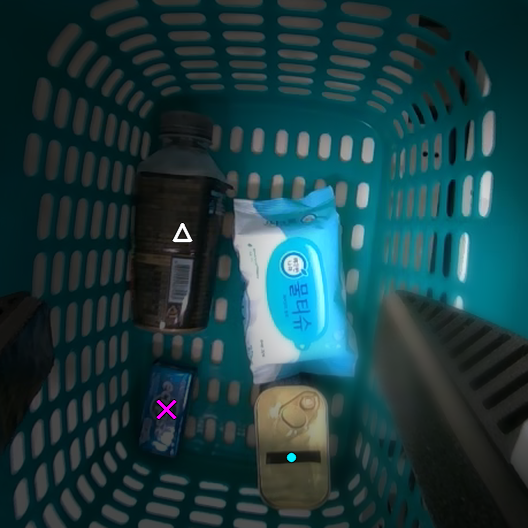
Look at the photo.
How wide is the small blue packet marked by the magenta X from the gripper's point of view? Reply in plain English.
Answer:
A grasp on the small blue packet marked by the magenta X requires a jaw opening of about 3.5 centimeters.
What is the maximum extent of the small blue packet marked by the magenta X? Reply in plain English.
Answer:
The estimate for the length of the small blue packet marked by the magenta X is 7.6 centimeters.
